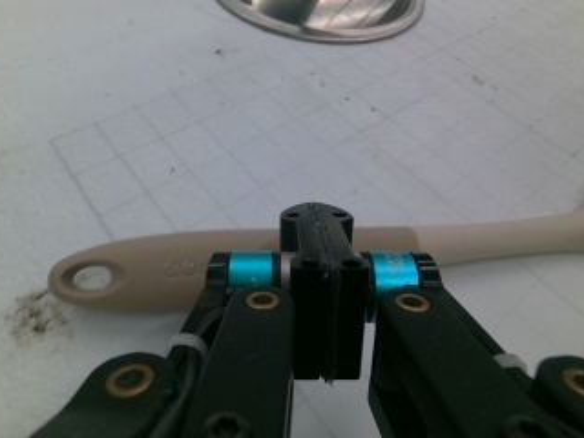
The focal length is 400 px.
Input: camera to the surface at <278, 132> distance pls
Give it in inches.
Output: Approx. 7.2 inches
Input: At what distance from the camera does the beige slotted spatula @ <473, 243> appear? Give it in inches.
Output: Approx. 5.9 inches
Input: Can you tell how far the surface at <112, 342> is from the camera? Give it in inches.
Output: Approx. 4.7 inches
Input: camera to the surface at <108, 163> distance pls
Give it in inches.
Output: Approx. 6.3 inches
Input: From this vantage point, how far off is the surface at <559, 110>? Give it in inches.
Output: Approx. 8.7 inches
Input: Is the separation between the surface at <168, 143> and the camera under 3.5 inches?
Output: Nope
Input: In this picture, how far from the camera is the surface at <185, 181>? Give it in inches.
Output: Approx. 6.3 inches
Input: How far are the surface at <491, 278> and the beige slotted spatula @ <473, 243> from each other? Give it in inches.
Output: Approx. 0.6 inches
